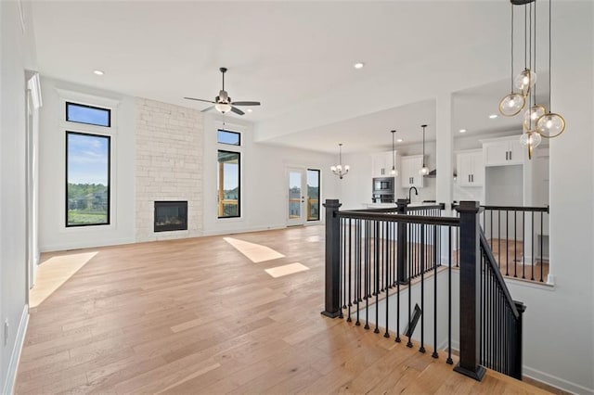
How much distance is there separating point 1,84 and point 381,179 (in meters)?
9.46

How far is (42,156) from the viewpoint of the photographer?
212 inches

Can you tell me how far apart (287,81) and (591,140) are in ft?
14.6

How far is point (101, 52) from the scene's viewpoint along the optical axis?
4449mm

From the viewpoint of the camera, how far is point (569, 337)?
11.2 feet

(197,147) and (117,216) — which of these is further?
(197,147)

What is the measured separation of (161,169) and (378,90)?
201 inches

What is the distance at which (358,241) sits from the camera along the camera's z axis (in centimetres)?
262

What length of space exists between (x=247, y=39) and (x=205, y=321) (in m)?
3.64

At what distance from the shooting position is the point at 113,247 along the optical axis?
5.98 meters

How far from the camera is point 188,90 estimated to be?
6.01m

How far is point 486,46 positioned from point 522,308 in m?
3.42

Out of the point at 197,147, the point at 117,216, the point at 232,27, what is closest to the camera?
the point at 232,27

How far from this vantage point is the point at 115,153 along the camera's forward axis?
6.22m

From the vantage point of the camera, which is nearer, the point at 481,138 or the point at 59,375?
the point at 59,375

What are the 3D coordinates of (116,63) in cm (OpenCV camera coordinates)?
(-300, -223, 482)

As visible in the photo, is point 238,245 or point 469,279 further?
point 238,245

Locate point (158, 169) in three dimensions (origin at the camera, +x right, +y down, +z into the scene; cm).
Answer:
(-325, -66, 679)

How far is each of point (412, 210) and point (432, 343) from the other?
1952 millimetres

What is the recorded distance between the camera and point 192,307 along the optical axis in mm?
2836

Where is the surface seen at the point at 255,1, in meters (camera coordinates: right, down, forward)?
(-0.47, -2.22, 3.29)

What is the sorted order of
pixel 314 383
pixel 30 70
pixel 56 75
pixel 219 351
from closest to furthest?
pixel 314 383
pixel 219 351
pixel 30 70
pixel 56 75

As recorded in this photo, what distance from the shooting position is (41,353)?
2.00 meters
